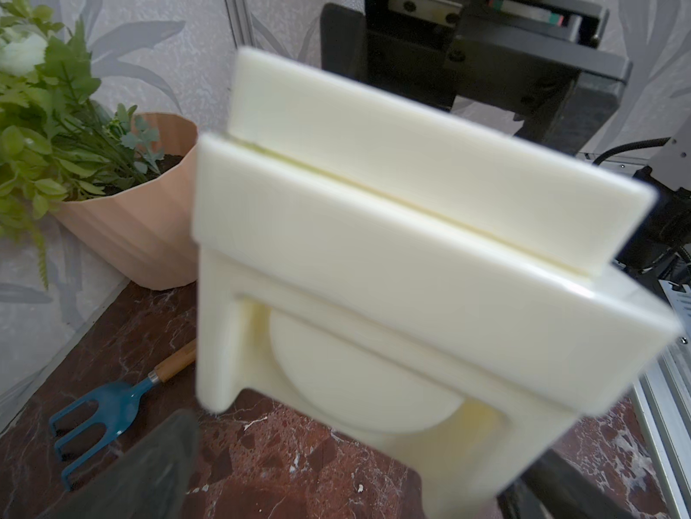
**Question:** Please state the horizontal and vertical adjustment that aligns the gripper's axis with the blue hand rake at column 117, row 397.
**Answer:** 25.7 centimeters to the left, then 19.9 centimeters down.

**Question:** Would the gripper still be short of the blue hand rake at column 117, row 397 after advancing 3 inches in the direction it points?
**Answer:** Yes.

